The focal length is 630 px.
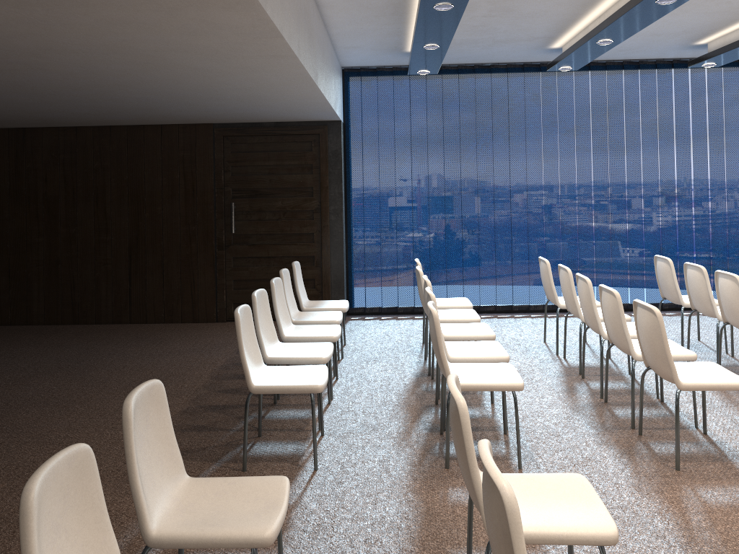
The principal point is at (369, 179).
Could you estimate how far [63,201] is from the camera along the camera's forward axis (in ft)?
25.8

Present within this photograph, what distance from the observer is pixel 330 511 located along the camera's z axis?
3169 mm

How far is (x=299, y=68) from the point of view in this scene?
440 cm

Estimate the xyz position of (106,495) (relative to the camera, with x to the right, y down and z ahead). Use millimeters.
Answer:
(-1407, 1690, 3383)

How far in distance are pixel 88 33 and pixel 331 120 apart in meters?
4.57

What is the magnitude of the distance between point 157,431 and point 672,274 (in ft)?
16.8

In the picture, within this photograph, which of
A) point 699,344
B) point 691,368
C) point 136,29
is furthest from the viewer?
point 699,344

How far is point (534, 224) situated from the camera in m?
7.91

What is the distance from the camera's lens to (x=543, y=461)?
3.69 m

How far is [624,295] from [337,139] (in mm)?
4065

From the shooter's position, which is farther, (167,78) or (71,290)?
(71,290)

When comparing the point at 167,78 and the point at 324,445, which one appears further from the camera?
the point at 167,78

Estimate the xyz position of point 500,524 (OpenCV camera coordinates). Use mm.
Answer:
(324, 854, 1564)

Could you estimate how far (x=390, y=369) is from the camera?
18.4 feet

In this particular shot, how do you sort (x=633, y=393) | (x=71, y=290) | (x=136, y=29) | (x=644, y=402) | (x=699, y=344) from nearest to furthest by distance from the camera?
(x=136, y=29), (x=633, y=393), (x=644, y=402), (x=699, y=344), (x=71, y=290)

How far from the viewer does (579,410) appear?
4.50 meters

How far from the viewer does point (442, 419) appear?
412 centimetres

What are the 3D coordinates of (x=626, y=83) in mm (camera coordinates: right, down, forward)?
(3207, -1198, 7883)

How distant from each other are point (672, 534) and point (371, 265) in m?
5.27

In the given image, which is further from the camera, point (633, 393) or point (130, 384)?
point (130, 384)

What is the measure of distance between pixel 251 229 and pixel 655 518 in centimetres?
565

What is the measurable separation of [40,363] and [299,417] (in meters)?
3.09

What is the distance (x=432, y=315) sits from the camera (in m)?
3.73
